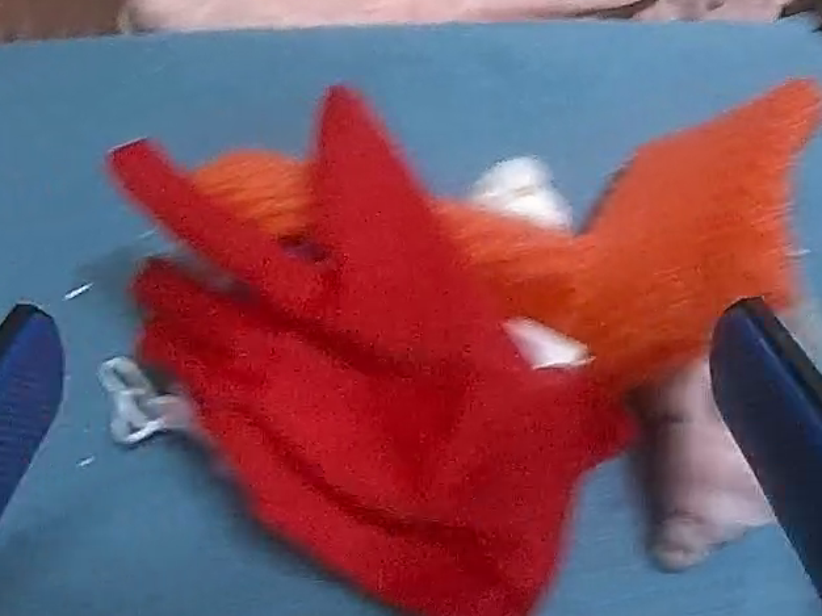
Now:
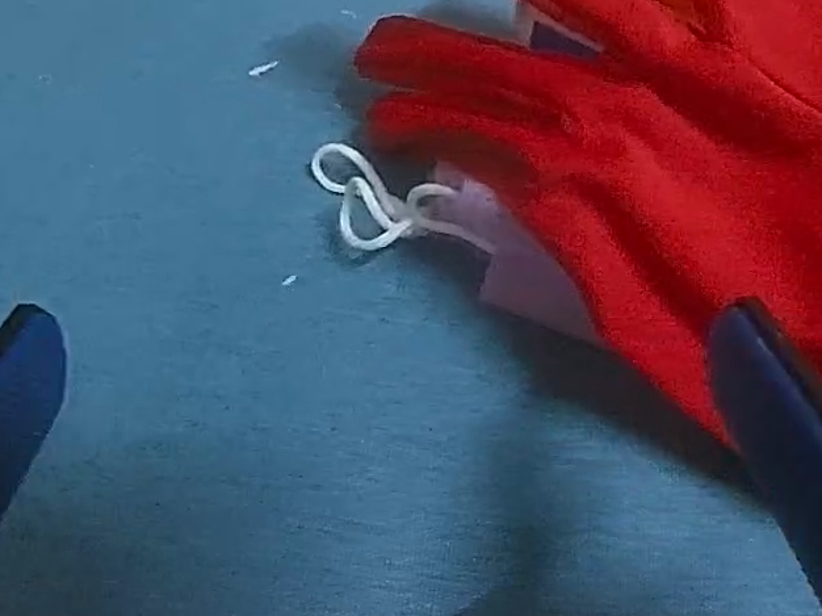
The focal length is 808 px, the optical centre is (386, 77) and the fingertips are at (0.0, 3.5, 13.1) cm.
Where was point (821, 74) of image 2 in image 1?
[411, 319]
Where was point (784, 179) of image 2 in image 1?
[393, 399]
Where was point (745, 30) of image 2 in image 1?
[355, 284]
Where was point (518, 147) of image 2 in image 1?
[199, 380]
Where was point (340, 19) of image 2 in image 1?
[140, 240]
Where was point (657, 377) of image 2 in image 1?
[309, 547]
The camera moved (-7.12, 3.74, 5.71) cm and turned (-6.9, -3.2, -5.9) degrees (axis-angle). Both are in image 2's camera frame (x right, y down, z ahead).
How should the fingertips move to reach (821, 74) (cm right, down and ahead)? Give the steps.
Match in image 1: (411, 319)
Lens distortion: too large to triangulate
Depth ≈ 14.0 cm
Right of the camera ≈ 8.4 cm
Down from the camera ≈ -0.1 cm
Offset = (right, down, depth) - fingertips = (8.4, -0.1, 14.0) - (0.0, 3.5, 13.1) = (8.4, -3.6, 0.9) cm
Is that point where the fingertips would close? no
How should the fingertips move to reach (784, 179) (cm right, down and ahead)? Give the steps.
Match in image 1: (393, 399)
Lens distortion: too large to triangulate
Depth ≈ 14.1 cm
Right of the camera ≈ 7.7 cm
Down from the camera ≈ 2.0 cm
Offset = (right, down, depth) - fingertips = (7.7, 2.0, 14.1) - (0.0, 3.5, 13.1) = (7.7, -1.5, 1.0) cm
Is that point where the fingertips would close? no
